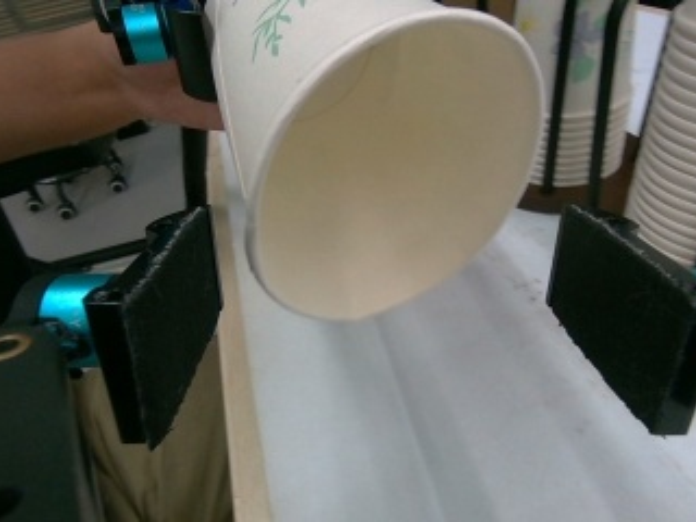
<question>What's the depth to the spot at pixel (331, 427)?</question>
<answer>Around 19.9 centimetres.</answer>
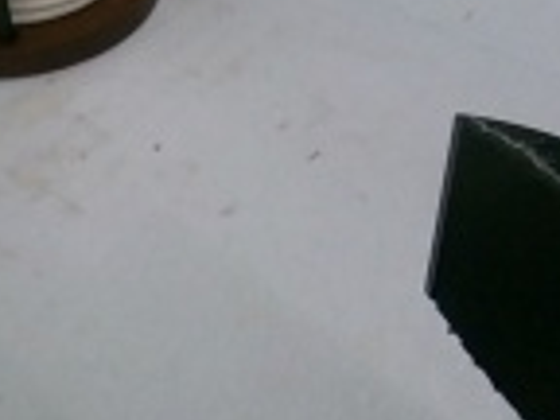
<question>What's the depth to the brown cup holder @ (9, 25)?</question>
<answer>Around 25.4 centimetres.</answer>
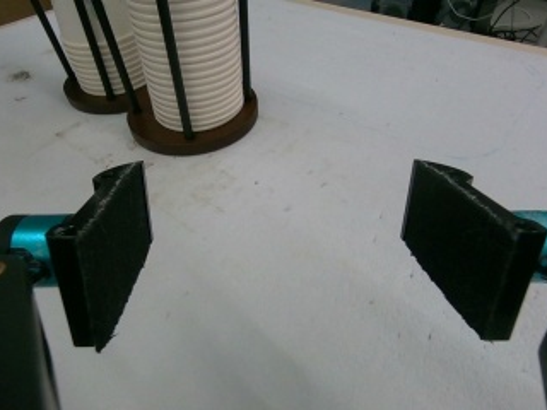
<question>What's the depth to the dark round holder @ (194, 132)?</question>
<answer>Around 27.3 centimetres.</answer>
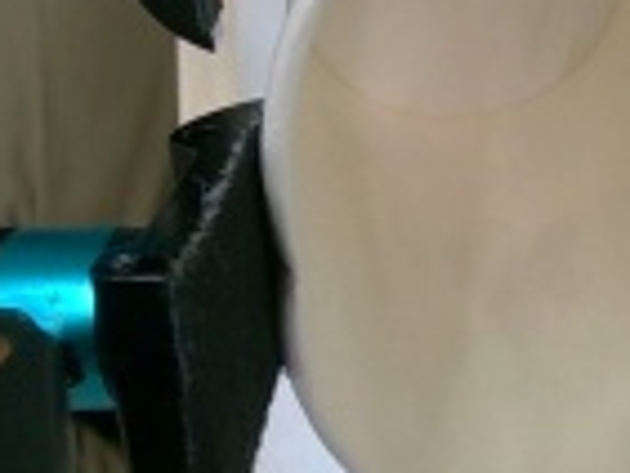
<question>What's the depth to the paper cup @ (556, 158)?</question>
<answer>Around 14.0 centimetres.</answer>
